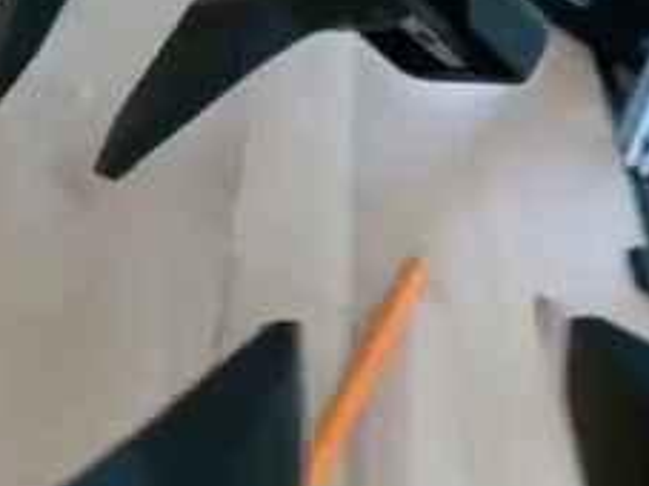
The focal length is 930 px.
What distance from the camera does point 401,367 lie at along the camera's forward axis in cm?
32.1

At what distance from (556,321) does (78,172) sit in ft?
0.684

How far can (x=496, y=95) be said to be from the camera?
1.567 feet

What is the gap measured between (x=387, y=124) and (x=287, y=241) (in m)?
0.102

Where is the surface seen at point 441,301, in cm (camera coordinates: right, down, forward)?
(4.5, 2.2, 35.4)

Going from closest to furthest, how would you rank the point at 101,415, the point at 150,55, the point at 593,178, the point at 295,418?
the point at 295,418
the point at 101,415
the point at 150,55
the point at 593,178

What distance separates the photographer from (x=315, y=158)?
361mm

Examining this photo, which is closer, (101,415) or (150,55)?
(101,415)

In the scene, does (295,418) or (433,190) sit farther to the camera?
(433,190)

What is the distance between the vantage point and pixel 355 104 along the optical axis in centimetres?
39.8

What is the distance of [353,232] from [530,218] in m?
0.115

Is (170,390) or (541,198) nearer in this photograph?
(170,390)

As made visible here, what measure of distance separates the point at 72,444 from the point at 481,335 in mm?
172

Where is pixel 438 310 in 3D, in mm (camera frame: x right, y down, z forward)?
(43, 25, 350)

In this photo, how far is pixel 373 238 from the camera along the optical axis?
352mm

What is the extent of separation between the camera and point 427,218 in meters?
0.379

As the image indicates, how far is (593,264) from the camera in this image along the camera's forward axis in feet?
1.422

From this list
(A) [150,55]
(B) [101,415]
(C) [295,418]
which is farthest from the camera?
(A) [150,55]

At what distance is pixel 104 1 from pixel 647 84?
0.331 meters

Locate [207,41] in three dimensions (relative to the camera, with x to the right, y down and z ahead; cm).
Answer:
(-2.7, -4.7, 21.2)

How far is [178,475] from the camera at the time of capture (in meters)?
0.069

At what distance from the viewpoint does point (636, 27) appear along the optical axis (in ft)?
1.867

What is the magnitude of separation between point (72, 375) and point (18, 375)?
15 millimetres
